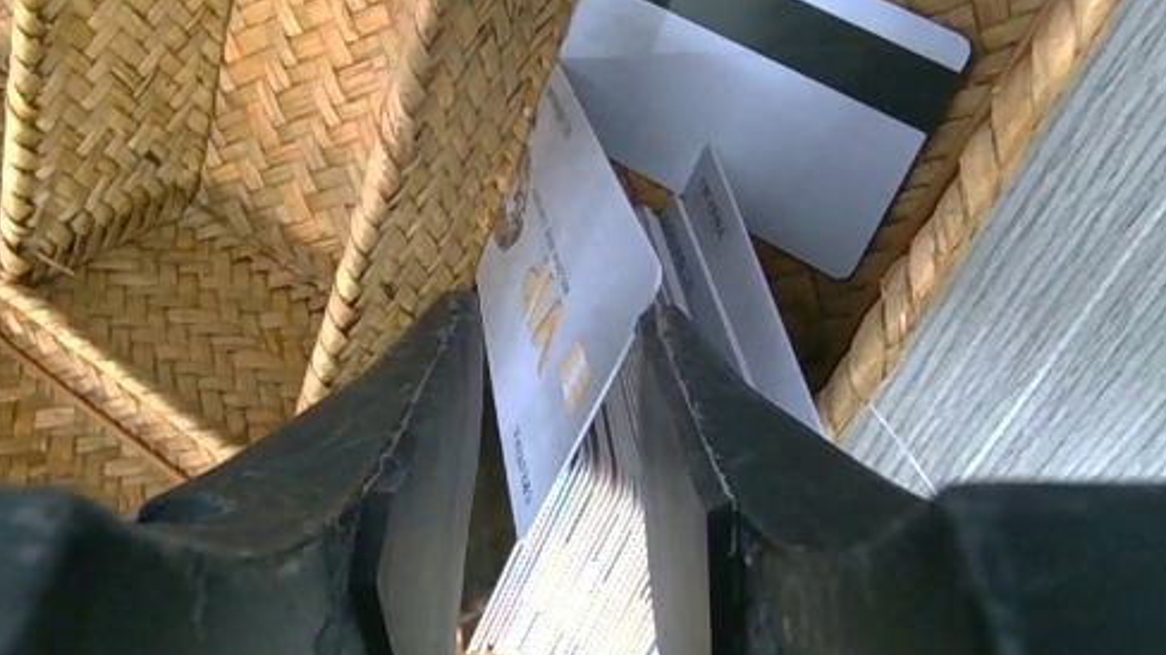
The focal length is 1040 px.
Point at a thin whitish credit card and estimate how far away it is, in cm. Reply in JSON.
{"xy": [744, 58], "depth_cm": 20.2}
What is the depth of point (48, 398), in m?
0.341
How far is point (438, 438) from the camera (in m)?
0.104
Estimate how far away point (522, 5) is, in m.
0.194
